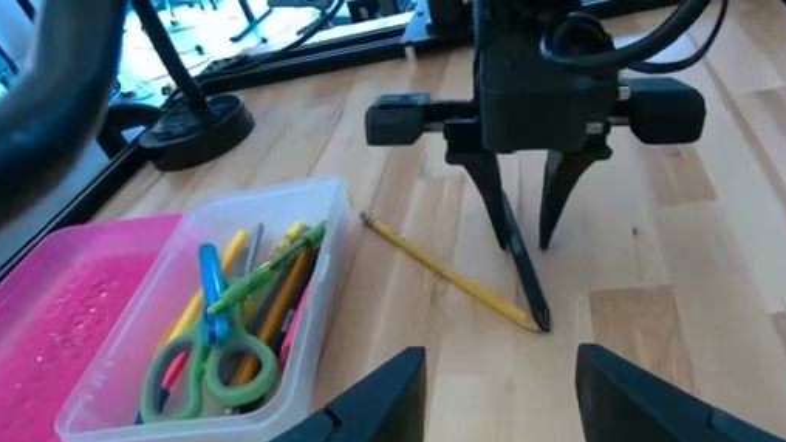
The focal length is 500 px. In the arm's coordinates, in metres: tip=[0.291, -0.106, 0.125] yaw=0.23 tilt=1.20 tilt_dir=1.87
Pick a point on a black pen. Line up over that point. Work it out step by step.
Black pen: at (531, 288)
Where the gripper would land: below the picture
Gap right in the picture ≈ 0.012 m
Gap up in the picture ≈ 0.158 m
Picture right, in the arm's axes = (cos(yaw), sin(yaw)) = (cos(0.23), sin(0.23)) = (0.974, 0.228)
Picture up, in the arm's axes = (-sin(yaw), cos(yaw)) = (-0.228, 0.974)
Move = gap right × picture right + gap up × picture up = 0.012 × (0.974, 0.228) + 0.158 × (-0.228, 0.974) = (-0.024, 0.157) m
New position = tip + move = (0.291, -0.106) + (-0.024, 0.157) = (0.267, 0.051) m
Distance to move = √((-0.024)² + 0.157²) = 0.159 m
Lined up to begin with (within 0.02 m)? 0.159 ≥ 0.02, so no
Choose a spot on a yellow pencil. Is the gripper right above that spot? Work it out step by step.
Yellow pencil: at (441, 271)
Where the gripper would land: below the picture
Gap right in the picture ≈ -0.045 m
Gap up in the picture ≈ 0.192 m
Picture right, in the arm's axes = (cos(yaw), sin(yaw)) = (cos(0.23), sin(0.23)) = (0.974, 0.228)
Picture up, in the arm's axes = (-sin(yaw), cos(yaw)) = (-0.228, 0.974)
Move = gap right × picture right + gap up × picture up = -0.045 × (0.974, 0.228) + 0.192 × (-0.228, 0.974) = (-0.088, 0.177) m
New position = tip + move = (0.291, -0.106) + (-0.088, 0.177) = (0.203, 0.071) m
Distance to move = √((-0.088)² + 0.177²) = 0.198 m
Lined up (within 0.02 m)? 0.198 ≥ 0.02, so no
